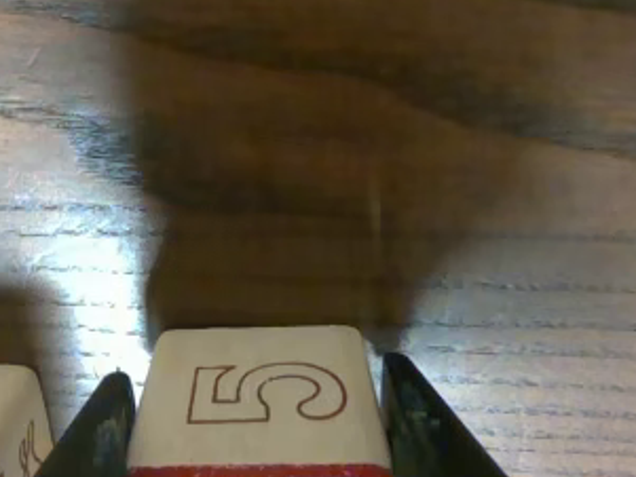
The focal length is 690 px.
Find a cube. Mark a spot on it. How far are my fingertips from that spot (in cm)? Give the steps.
Where the fingertips would meet: at (236, 427), depth ≈ 9.5 cm
Cube: at (256, 452), depth ≈ 7.8 cm
Forward = object depth − fingertip depth = 7.8 − 9.5 = -1.7 cm
Right of the fingertips ≈ 0.2 cm
Down from the fingertips ≈ -0.3 cm
Total distance = √(forward² + right² + down²) = √((-1.7)² + 0.2² + (-0.3)²) = 1.7 cm
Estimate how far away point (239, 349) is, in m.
0.097
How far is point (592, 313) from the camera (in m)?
0.098
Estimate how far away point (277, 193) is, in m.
0.095
